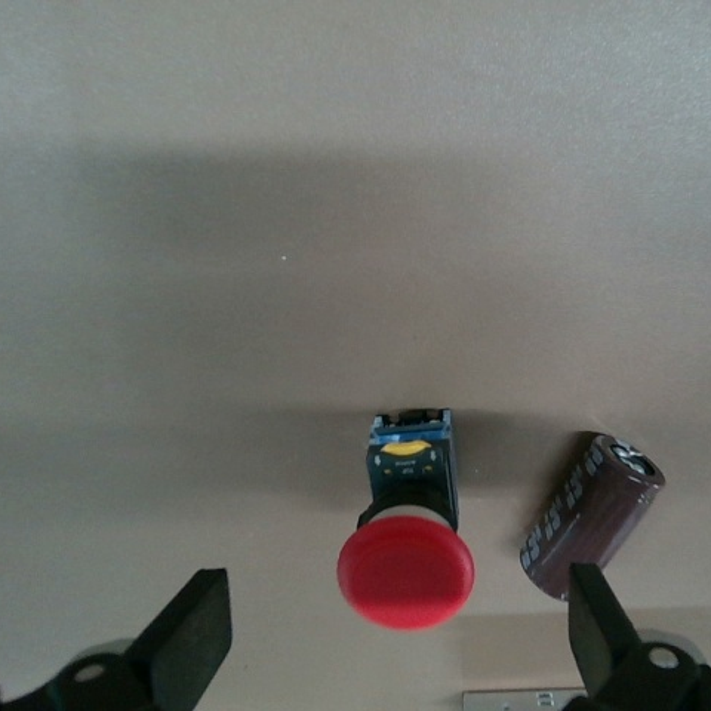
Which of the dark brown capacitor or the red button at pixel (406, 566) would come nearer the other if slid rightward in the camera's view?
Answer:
the red button
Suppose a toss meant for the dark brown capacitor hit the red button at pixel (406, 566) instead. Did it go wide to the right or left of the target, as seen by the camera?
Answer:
left
